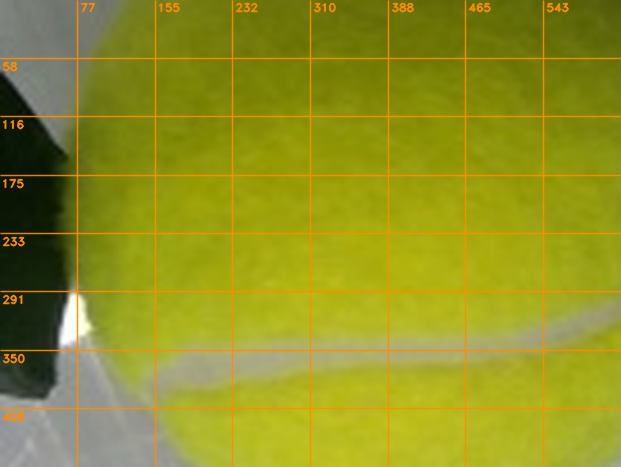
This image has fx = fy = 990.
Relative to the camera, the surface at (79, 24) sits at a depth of 13.5 cm.
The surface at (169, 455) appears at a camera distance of 15.0 cm.
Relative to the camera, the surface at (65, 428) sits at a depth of 15.0 cm.
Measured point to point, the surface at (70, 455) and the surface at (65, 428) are 0.4 cm apart.
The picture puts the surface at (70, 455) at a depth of 15.1 cm.
